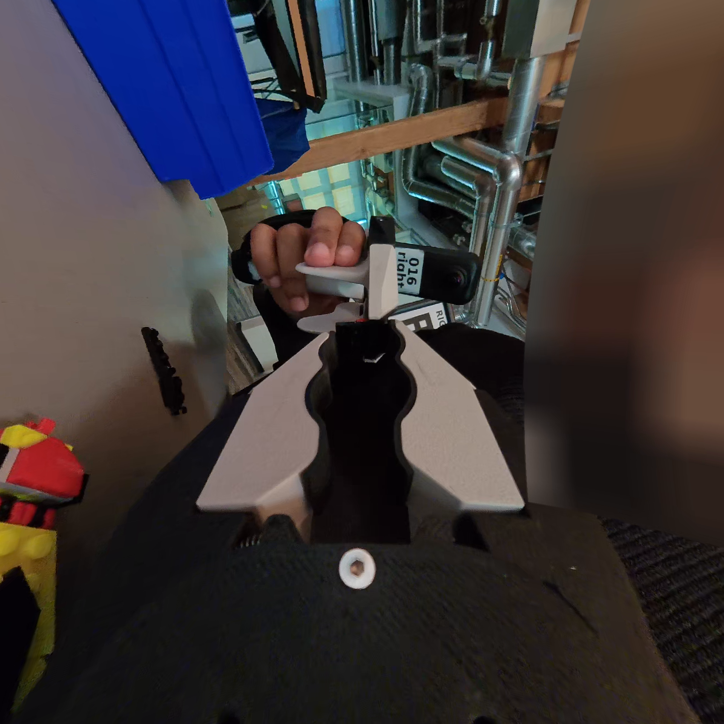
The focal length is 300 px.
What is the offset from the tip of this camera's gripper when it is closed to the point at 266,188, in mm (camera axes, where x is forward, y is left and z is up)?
(4047, 1317, 2387)

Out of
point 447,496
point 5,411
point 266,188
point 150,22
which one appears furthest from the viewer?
point 266,188

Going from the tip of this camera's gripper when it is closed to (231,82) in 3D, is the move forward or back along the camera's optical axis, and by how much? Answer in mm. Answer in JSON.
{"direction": "forward", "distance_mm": 77}

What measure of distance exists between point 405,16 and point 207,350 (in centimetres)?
556.0

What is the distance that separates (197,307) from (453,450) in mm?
262

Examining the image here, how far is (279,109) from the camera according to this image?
4.743 ft

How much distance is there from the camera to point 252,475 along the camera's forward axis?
0.228 ft

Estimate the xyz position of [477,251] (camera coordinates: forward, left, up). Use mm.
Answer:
(2886, -1102, 1051)

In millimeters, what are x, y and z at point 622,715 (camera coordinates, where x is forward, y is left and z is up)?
(37, -32, -43)

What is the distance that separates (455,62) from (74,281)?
4035 millimetres

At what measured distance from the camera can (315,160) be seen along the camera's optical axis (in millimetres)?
2435

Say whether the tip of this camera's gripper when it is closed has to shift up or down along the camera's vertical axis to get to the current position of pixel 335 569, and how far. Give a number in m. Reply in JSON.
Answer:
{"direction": "down", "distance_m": 0.049}

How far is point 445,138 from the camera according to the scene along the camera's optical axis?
2.813m

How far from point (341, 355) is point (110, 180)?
0.189 m

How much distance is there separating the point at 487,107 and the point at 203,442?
3.440 m

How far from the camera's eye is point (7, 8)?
0.478 feet

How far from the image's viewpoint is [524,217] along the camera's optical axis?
2.778 metres

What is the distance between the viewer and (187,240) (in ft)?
0.970

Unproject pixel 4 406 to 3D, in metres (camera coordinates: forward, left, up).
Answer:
(0.089, 0.105, -0.013)

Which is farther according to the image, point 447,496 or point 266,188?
point 266,188

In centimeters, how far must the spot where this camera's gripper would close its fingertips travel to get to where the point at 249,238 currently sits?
15.5

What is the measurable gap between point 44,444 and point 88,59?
28.3 centimetres

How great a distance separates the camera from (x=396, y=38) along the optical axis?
3920 millimetres

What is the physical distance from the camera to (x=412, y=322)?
3.031 feet

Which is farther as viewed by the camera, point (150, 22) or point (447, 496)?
point (150, 22)

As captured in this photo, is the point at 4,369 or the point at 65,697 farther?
the point at 4,369

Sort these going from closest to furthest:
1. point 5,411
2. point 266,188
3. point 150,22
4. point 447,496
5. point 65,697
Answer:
point 65,697 < point 447,496 < point 5,411 < point 150,22 < point 266,188
